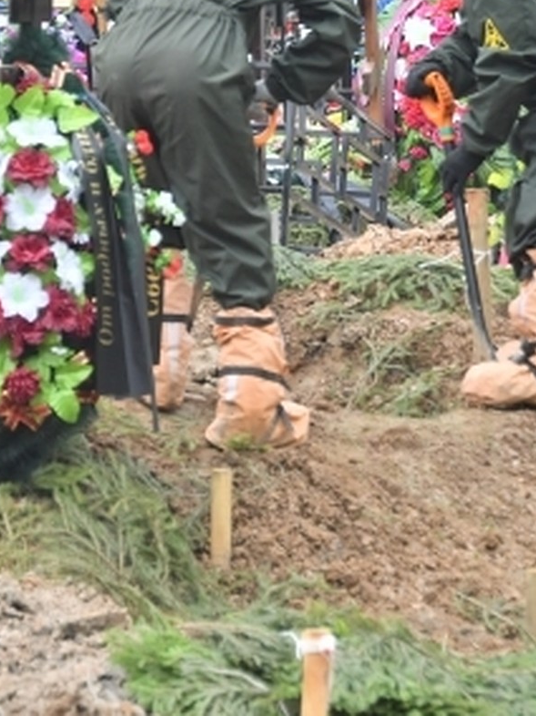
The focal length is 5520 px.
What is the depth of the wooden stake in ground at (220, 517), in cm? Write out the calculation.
Edge pixels: (221, 466), (220, 568)
Physical span: about 26.4 cm
Apparent span = sqrt((221 - 220)^2 + (568 - 466)^2) = 102 px
Distance from the camera = focal length * physical span / apparent span = 5520 * 26.4 / 102 = 1428.7 cm
